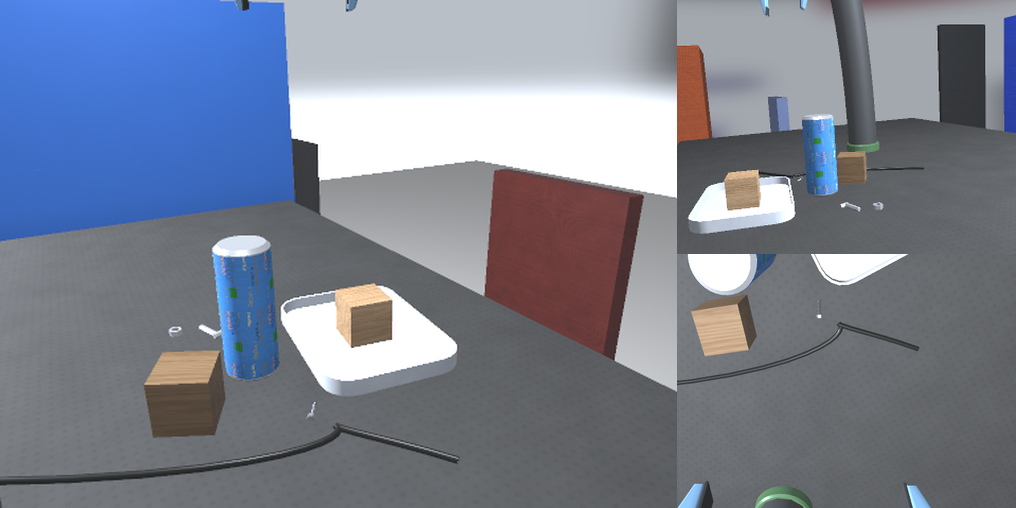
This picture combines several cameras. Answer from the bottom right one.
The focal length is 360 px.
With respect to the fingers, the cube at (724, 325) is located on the left.
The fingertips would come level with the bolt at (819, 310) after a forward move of 30.8cm.
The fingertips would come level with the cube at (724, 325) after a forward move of 26.6cm.
